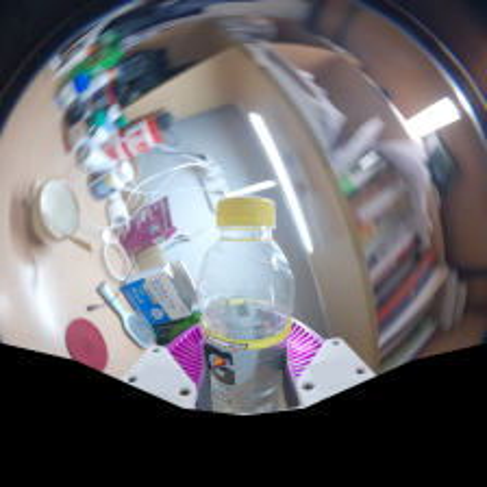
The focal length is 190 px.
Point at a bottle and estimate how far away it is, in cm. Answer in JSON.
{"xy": [246, 285], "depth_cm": 8.5}
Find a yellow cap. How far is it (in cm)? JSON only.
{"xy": [231, 211], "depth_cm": 9.0}
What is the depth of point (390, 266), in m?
0.329
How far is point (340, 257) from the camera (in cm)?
33.3
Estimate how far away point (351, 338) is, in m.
0.384
